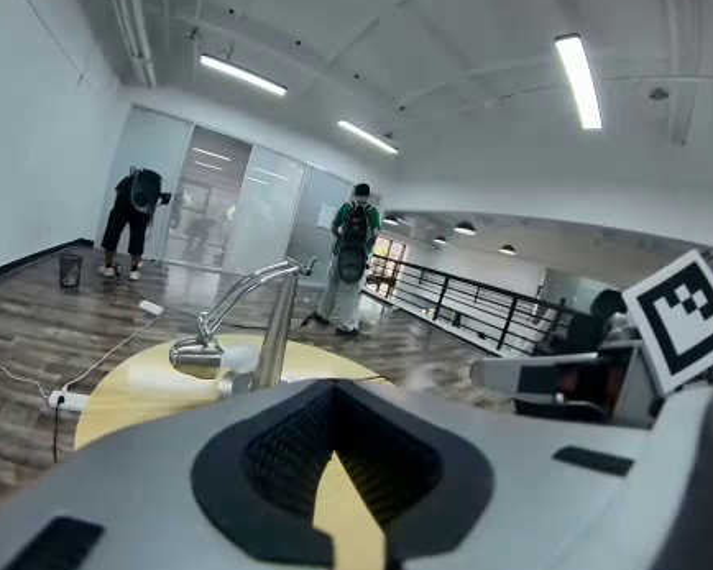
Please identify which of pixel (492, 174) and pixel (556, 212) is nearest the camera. pixel (556, 212)
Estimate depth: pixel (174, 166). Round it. around 11 feet
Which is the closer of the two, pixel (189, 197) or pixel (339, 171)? pixel (189, 197)
